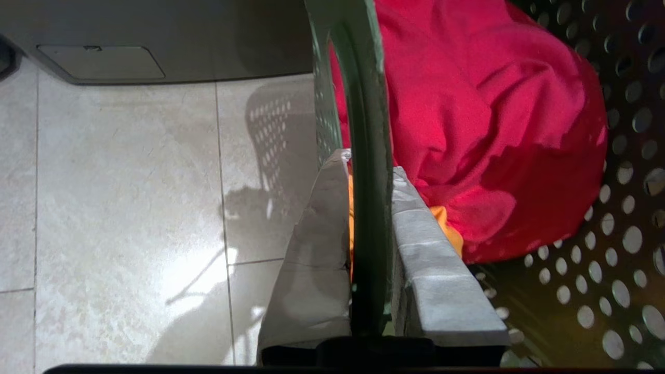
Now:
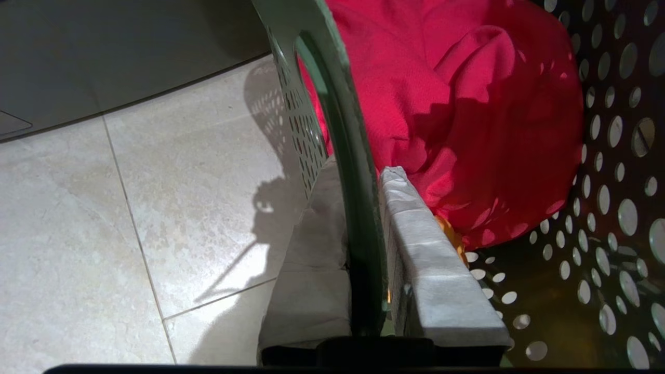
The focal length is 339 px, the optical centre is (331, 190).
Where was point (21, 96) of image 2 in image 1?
[176, 52]
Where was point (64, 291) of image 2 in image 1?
[152, 219]
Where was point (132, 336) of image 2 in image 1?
[199, 272]
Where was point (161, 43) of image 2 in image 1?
[296, 36]
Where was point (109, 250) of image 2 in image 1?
[196, 195]
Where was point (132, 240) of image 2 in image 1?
[216, 192]
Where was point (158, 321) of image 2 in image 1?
[223, 265]
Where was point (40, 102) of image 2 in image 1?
[185, 60]
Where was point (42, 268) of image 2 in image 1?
[139, 196]
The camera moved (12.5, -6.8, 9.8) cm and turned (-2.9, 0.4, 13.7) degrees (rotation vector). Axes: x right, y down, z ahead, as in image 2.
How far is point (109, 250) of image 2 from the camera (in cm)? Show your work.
Match in image 1: (196, 195)
Lens distortion: small
Corrected for the turn = (196, 195) rotated by (2.9, -0.4, -13.7) degrees = (197, 210)
Parallax in x = 197 - 109 = 88 px
Pixels from centre = 197 - 331 = -134 px
Depth = (focal length * move right - pixels from centre * move ahead) / parallax = (339 * 12.5 - (-134) * 9.8) / 88 = (4237.5 - (-1313.2)) / 88 = 5550.7 / 88 = 63.1 cm
